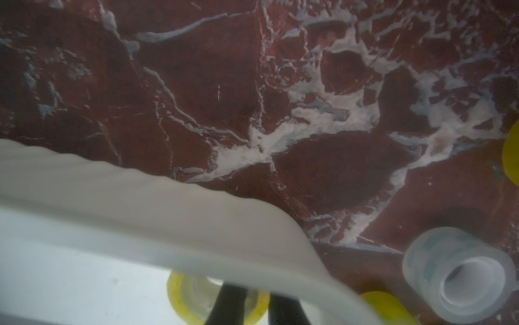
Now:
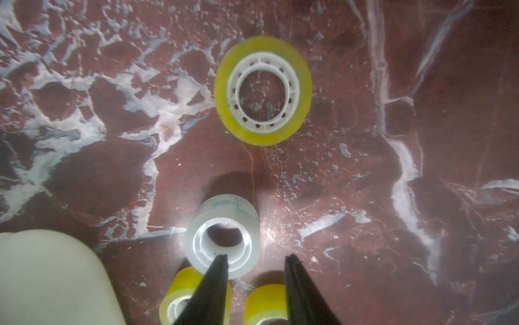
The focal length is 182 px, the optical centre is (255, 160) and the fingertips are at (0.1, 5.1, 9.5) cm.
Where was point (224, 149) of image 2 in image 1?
[481, 183]
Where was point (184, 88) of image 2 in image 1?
[480, 110]
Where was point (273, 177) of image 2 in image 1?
[509, 226]
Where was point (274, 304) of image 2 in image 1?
out of view
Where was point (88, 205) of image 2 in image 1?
[308, 194]
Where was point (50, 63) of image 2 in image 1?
[363, 32]
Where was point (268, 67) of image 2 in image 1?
out of view
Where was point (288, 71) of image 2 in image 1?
out of view
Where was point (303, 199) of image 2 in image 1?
out of view
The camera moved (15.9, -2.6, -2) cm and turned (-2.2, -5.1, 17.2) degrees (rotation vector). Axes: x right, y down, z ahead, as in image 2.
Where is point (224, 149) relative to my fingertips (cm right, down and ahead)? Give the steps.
In image 1: (481, 183)
Lens distortion: small
Without the rotation = (481, 183) rotated by (2.2, 5.1, -17.2) degrees = (523, 99)
Parallax in x = 523 - 224 = 299 px
Pixels from centre = 523 - 255 = 268 px
Depth = (focal length * move right - pixels from centre * move ahead) / parallax = (182 * 15.9 - 268 * (-2)) / 299 = (2893.8 - (-536)) / 299 = 3429.8 / 299 = 11.5 cm
Right of the camera = (x - centre x) * depth / focal length = (224 - 255) * 11.5 / 182 = -2.0 cm
Down from the camera = (y - centre y) * depth / focal length = (149 - 160) * 11.5 / 182 = -0.7 cm
From the fingertips = (right, down, depth) - fingertips = (-2.0, -0.7, 11.5) - (0.1, 5.1, 9.5) = (-2.1, -5.8, 2.0) cm
Between the fingers? no
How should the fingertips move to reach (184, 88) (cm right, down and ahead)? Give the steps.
In image 1: (480, 110)
Lens distortion: small
Without the rotation = (480, 110) rotated by (2.2, 5.1, -17.2) degrees = (500, 19)
Parallax in x = 500 - 184 = 316 px
Pixels from centre = 500 - 255 = 245 px
Depth = (focal length * move right - pixels from centre * move ahead) / parallax = (182 * 15.9 - 245 * (-2)) / 316 = (2893.8 - (-490)) / 316 = 3383.8 / 316 = 10.7 cm
Right of the camera: about -4.2 cm
Down from the camera: about -3.9 cm
From the fingertips = (right, down, depth) - fingertips = (-4.2, -3.9, 10.7) - (0.1, 5.1, 9.5) = (-4.3, -9.0, 1.2) cm
Between the fingers? no
